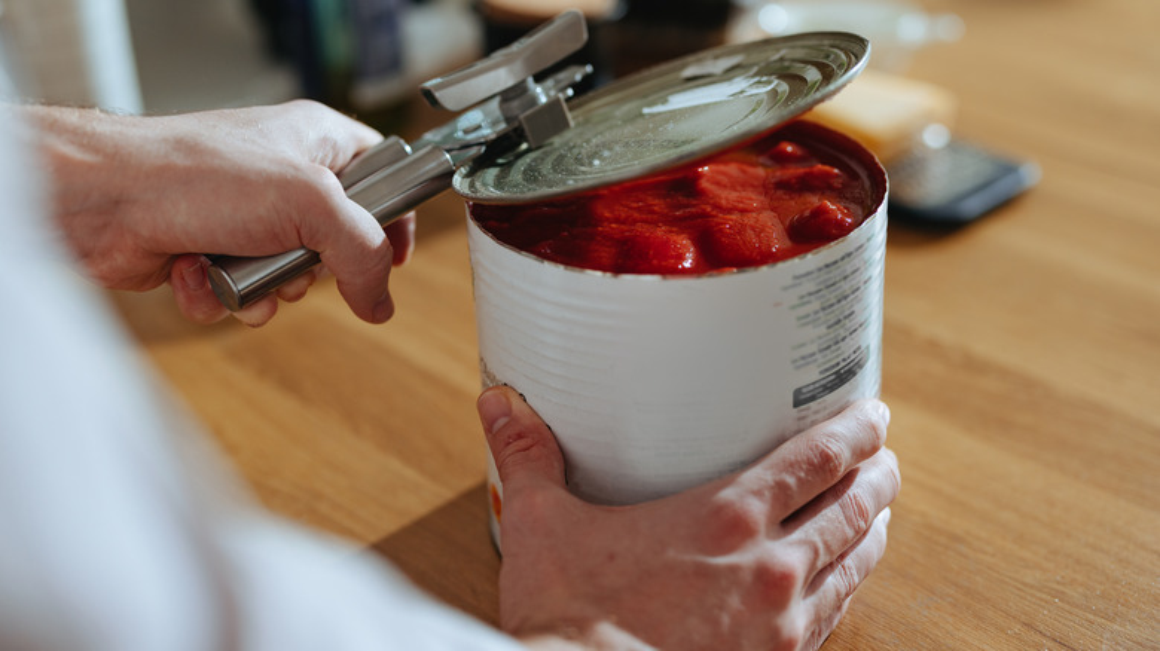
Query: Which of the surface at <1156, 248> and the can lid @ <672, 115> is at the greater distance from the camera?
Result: The surface at <1156, 248>.
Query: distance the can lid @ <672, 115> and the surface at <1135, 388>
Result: 26.5 cm.
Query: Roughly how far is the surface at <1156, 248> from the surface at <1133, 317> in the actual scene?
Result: 7.6 cm.
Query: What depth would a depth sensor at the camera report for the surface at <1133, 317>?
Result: 74.2 cm.
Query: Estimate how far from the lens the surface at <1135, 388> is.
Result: 69.0 cm.
